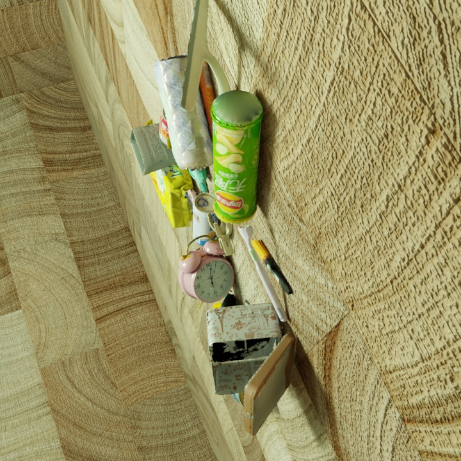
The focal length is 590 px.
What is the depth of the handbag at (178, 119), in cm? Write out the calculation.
Edge pixels: (171, 57), (196, 169)
True size parallel to the image plane ≈ 20.2 cm
Size in the image = √((196 - 171)² + (169 - 57)²) = 115 px
Distance from the camera = focal length × true size / size in the image = 590 × 20.2 / 115 = 103.6 cm
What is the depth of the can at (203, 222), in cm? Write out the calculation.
Edge pixels: (203, 193), (201, 245)
True size parallel to the image plane ≈ 11.0 cm
Size in the image = √((203 - 201)² + (245 - 193)²) = 52 px
Distance from the camera = focal length × true size / size in the image = 590 × 11.0 / 52 = 124.8 cm
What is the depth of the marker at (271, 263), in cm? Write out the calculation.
Edge pixels: (254, 239), (290, 294)
True size parallel to the image plane ≈ 10.8 cm
Size in the image = √((290 - 254)² + (294 - 239)²) = 66 px
Distance from the camera = focal length × true size / size in the image = 590 × 10.8 / 66 = 96.5 cm
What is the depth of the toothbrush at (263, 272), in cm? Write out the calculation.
Edge pixels: (242, 223), (286, 320)
True size parallel to the image plane ≈ 17.5 cm
Size in the image = √((286 - 242)² + (320 - 223)²) = 107 px
Distance from the camera = focal length × true size / size in the image = 590 × 17.5 / 107 = 96.5 cm
